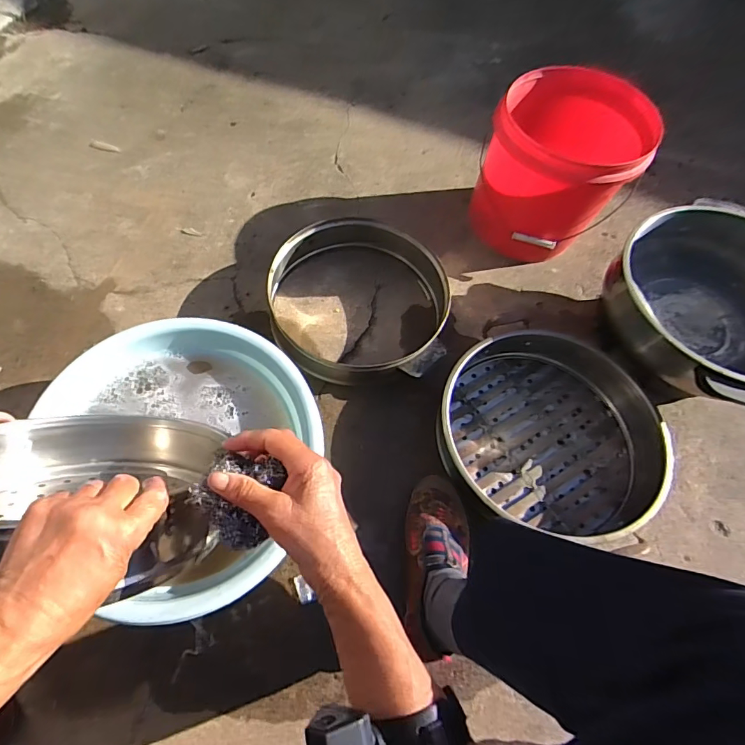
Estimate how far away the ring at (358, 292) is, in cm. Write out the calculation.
Edge pixels: (266, 299), (451, 299)
True size ~ 31.8 cm
Size in pixels = 451 - 266 = 185 px
Focal length ~ 450 px
Distance = focal length * true size / size in pixels = 450 * 31.8 / 185 = 77.4 cm
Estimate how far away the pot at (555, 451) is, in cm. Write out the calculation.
Edge pixels: (437, 440), (673, 440)
True size ~ 35.6 cm
Size in pixels = 673 - 437 = 236 px
Distance = focal length * true size / size in pixels = 450 * 35.6 / 236 = 67.9 cm
